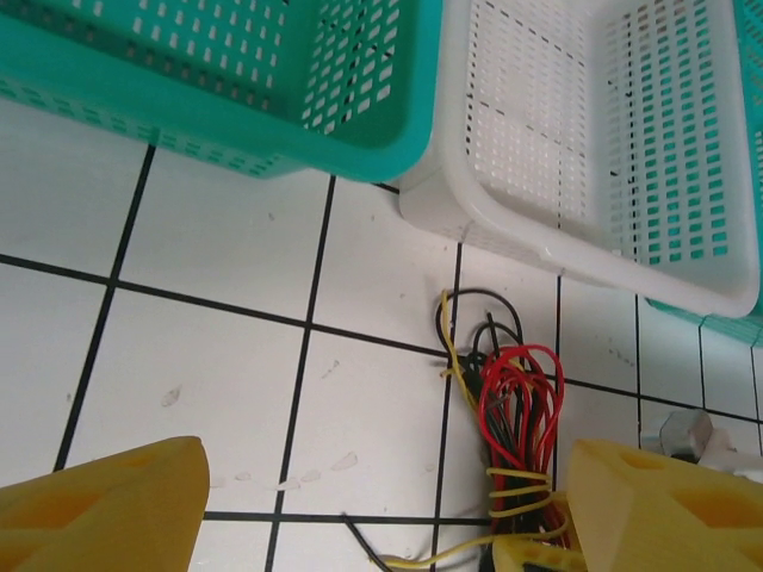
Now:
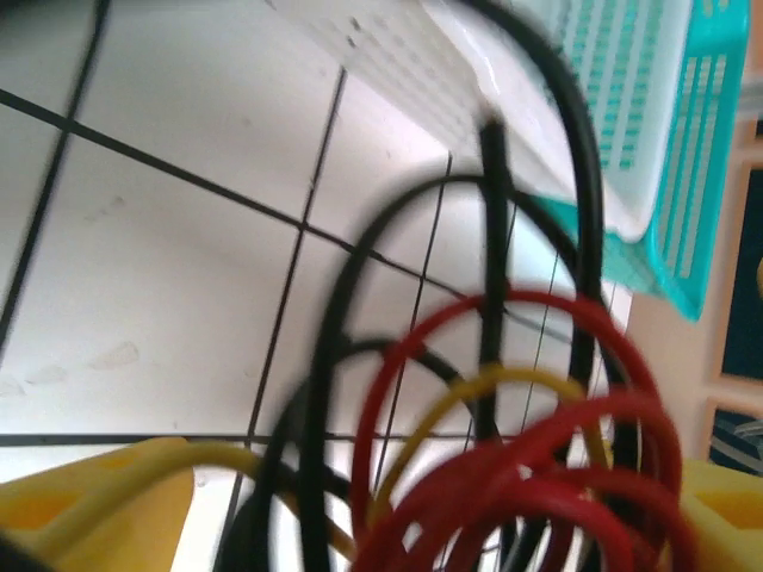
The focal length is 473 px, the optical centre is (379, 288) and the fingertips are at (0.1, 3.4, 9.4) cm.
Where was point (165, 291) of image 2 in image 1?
[367, 416]
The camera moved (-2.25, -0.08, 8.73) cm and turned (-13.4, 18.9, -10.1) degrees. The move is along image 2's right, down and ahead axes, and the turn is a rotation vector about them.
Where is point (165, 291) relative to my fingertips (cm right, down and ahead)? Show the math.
Match in image 1: (367, 416)
Lens distortion: small, but the parallax is too slight for a reliable depth
Depth by eye ≈ 17.7 cm
Right of the camera = (x - centre x) * depth / focal length = (165 - 379) * 17.7 / 473 = -8.0 cm
Down from the camera = (y - centre y) * depth / focal length = (291 - 288) * 17.7 / 473 = 0.1 cm
Offset = (right, down, depth) - fingertips = (-8.0, 0.1, 17.7) - (0.1, 3.4, 9.4) = (-8.1, -3.3, 8.3) cm
Between the fingers? no
